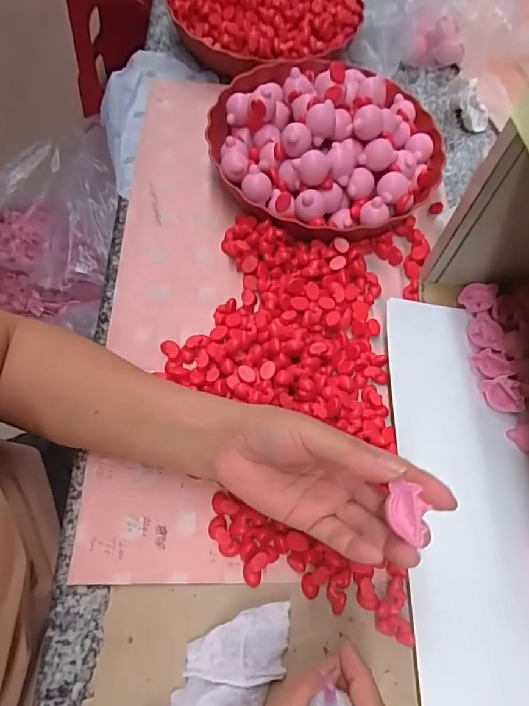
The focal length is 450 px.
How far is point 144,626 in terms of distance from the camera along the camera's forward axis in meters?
0.30

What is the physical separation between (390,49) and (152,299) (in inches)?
17.30

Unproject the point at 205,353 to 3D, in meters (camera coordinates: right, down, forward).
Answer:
(-0.051, 0.003, 0.398)

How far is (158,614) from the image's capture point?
1.009 ft

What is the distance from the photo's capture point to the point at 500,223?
0.37 m

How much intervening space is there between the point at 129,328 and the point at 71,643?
25.4 cm

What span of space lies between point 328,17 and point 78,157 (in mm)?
868

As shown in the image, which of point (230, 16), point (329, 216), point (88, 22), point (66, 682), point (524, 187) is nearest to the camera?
point (66, 682)

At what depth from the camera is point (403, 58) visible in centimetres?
58.6

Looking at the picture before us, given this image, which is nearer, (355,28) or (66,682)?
(66,682)

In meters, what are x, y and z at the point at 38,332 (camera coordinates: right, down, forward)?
(-0.171, -0.013, 0.347)

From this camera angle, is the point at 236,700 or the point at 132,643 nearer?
the point at 236,700

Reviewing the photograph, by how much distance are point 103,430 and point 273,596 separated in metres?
0.17

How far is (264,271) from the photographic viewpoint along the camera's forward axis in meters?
0.44

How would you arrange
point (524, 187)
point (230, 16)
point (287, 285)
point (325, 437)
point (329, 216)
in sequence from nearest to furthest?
1. point (325, 437)
2. point (524, 187)
3. point (287, 285)
4. point (329, 216)
5. point (230, 16)

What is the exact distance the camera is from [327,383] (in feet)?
1.23

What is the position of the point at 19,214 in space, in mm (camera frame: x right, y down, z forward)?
(-610, -337, 1171)

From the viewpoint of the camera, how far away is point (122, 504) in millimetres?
342

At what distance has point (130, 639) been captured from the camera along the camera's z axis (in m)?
0.30

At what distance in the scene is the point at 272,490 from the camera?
0.920ft

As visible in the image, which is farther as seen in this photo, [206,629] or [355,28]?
[355,28]

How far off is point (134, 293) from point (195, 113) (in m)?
0.26

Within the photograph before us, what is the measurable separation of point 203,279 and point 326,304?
0.396 feet
